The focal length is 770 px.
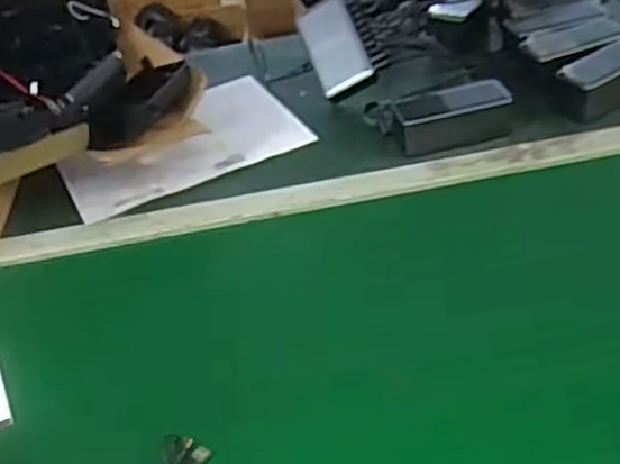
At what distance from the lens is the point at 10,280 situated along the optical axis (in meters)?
0.821

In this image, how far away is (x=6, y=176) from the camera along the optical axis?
0.799 m

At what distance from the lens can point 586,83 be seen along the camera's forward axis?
87.9cm

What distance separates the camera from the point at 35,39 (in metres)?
0.908

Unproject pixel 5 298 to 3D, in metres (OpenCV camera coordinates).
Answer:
(-0.327, 0.071, 0.827)

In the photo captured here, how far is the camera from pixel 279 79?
41.57 inches

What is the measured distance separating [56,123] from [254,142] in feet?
0.847

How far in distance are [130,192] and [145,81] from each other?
5.27 inches

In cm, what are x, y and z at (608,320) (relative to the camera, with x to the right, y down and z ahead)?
(34.1, 10.2, 89.0)

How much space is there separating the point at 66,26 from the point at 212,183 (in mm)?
269

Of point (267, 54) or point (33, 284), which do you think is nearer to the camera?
point (33, 284)

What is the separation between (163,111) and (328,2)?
28.8 cm

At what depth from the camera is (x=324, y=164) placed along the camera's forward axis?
89.8cm

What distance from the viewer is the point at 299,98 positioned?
1027 mm

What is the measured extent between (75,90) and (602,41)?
627 millimetres

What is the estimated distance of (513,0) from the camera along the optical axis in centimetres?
104.5

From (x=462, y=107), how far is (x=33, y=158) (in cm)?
47.4

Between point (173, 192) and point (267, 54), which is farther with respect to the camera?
point (267, 54)

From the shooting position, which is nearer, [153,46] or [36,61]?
[36,61]

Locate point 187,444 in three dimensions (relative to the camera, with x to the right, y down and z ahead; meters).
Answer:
(-0.097, 0.167, 0.606)

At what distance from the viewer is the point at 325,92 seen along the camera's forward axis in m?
0.994
